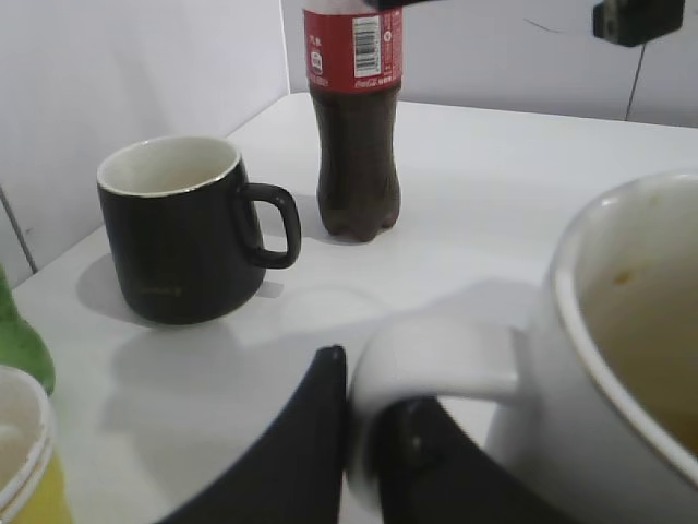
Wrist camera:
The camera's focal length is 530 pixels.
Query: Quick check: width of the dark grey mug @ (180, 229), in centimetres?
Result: 10.7cm
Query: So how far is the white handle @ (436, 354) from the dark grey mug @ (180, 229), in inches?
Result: 9.1in
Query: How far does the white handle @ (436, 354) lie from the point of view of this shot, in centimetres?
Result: 8.9cm
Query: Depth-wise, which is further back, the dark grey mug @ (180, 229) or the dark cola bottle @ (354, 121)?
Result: the dark cola bottle
